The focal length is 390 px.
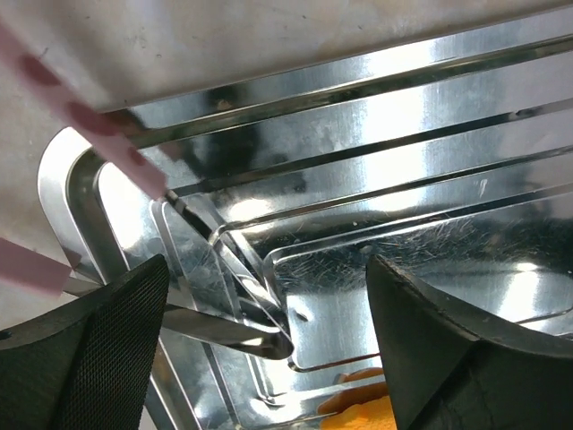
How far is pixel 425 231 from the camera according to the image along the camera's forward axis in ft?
0.664

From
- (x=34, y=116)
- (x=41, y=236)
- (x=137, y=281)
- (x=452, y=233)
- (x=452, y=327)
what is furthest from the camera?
(x=452, y=233)

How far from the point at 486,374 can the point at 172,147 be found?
140 mm

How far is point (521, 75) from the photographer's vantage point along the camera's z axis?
0.566ft

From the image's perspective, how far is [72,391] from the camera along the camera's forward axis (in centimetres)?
7.2

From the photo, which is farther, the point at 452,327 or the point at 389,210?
the point at 389,210

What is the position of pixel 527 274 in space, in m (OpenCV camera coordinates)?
(0.136, 0.034, 0.224)

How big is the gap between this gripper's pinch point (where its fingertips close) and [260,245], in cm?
4.5

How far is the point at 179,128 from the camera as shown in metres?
0.162

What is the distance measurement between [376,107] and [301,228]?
66 millimetres

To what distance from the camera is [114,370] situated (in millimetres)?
92

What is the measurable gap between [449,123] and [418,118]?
1.5 centimetres

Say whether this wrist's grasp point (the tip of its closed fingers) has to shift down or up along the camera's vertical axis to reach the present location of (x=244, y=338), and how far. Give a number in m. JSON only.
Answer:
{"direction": "down", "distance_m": 0.049}

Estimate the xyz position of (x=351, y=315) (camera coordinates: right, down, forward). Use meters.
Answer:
(0.036, 0.057, 0.221)

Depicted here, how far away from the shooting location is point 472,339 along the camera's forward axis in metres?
0.076

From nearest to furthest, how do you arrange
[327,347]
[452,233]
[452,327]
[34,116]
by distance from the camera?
[452,327] < [34,116] < [452,233] < [327,347]

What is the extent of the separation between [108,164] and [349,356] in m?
0.172

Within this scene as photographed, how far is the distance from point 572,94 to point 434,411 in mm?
164

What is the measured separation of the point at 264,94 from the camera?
16.1cm

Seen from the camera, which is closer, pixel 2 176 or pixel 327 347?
pixel 2 176

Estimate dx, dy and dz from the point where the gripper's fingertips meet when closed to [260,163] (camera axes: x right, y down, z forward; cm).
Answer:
(-0.4, -4.3, 2.6)

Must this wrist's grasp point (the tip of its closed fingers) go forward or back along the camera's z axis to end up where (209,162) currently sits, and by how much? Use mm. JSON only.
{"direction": "forward", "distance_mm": 23}

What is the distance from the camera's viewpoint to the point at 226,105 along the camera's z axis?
0.523 ft

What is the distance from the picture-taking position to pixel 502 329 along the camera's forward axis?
84 mm

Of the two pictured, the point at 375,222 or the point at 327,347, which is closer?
the point at 375,222

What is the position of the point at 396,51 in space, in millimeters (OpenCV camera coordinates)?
(45, -67, 160)

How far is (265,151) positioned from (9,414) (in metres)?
0.134
